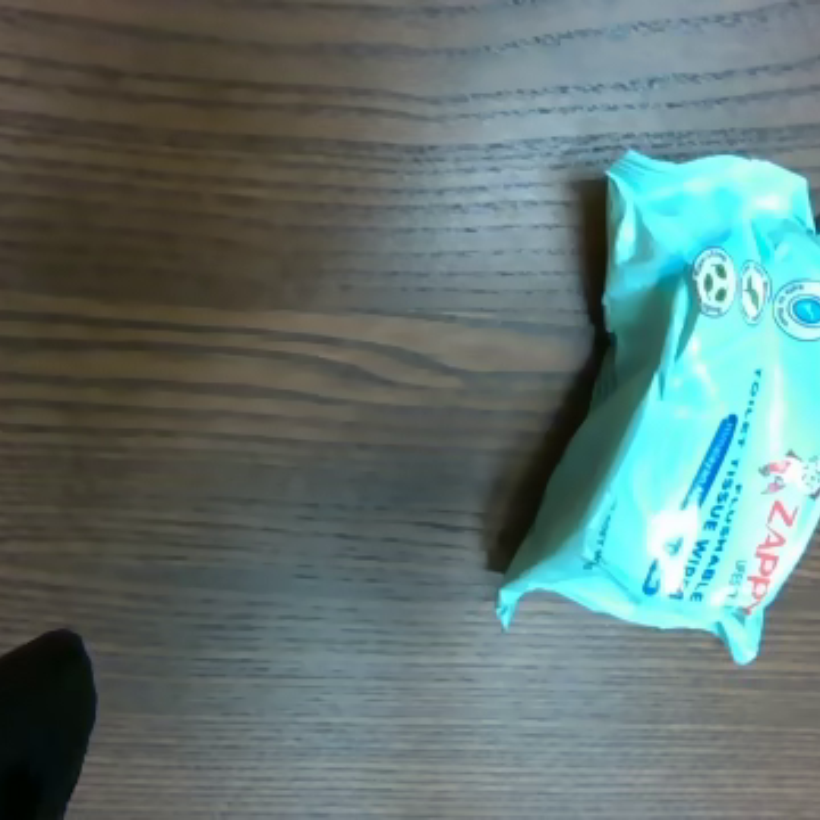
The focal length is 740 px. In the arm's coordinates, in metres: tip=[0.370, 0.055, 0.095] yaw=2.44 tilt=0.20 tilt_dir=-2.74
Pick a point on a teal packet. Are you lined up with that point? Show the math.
Teal packet: pixel (755, 306)
Going straight down, the gripper lands at: (427, 431)
Error right in the image ≈ 0.069 m
Error up in the image ≈ 0.037 m
Image right, in the arm's axes = (cos(yaw), sin(yaw)) = (cos(2.44), sin(2.44)) = (-0.764, 0.645)
Image up, in the arm's axes = (-sin(yaw), cos(yaw)) = (-0.645, -0.764)
Move = error right × image right + error up × image up = 0.069 × (-0.764, 0.645) + 0.037 × (-0.645, -0.764) = (-0.077, 0.016) m
New position = tip + move = (0.370, 0.055) + (-0.077, 0.016) = (0.293, 0.071) m
Distance to move = √((-0.077)² + 0.016²) = 0.079 m
Lined up (within 0.02 m)? 0.079 ≥ 0.02, so no
